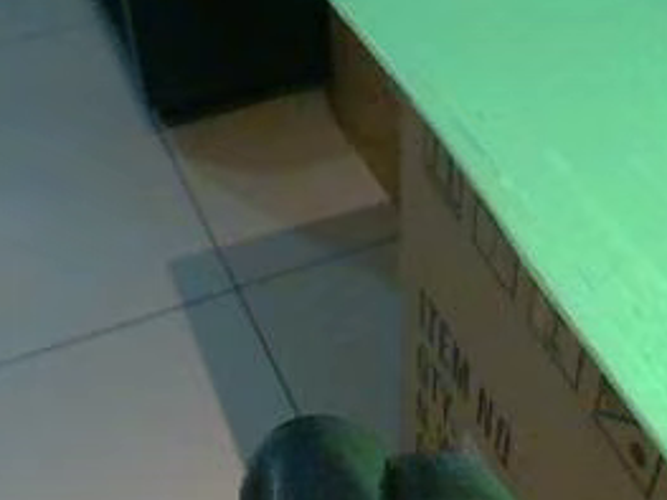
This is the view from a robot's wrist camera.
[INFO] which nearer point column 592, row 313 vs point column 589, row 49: Point column 592, row 313.
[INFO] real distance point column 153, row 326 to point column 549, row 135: 75.1cm.
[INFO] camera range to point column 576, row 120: 30.2cm.
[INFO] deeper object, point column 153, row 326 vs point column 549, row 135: Point column 153, row 326.
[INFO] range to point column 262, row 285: 103.7cm.
